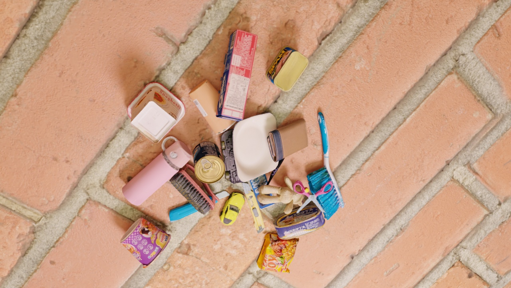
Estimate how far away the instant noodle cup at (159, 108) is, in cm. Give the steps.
Opposite edges: (171, 92), (138, 130)
Real span across the line of sight ≈ 12.0 cm
Span in pixels = √((171 - 138)² + (130 - 92)²) = 50 px
Focal length ≈ 370 px
Depth = focal length × real span / span in pixels = 370 × 12.0 / 50 = 88.8 cm
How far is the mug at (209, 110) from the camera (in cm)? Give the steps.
Opposite edges: (197, 84), (227, 129)
Real span across the line of sight ≈ 13.3 cm
Span in pixels = √((227 - 197)² + (129 - 84)²) = 54 px
Depth = focal length × real span / span in pixels = 370 × 13.3 / 54 = 91.1 cm
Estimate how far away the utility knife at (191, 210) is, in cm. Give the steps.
Opposite edges: (169, 216), (229, 193)
Real span across the line of sight ≈ 18.3 cm
Span in pixels = √((229 - 169)² + (216 - 193)²) = 64 px
Depth = focal length × real span / span in pixels = 370 × 18.3 / 64 = 105.8 cm
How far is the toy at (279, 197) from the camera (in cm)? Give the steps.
Opposite edges: (264, 184), (288, 213)
Real span across the line of sight ≈ 10.6 cm
Span in pixels = √((288 - 264)² + (213 - 184)²) = 38 px
Depth = focal length × real span / span in pixels = 370 × 10.6 / 38 = 103.2 cm
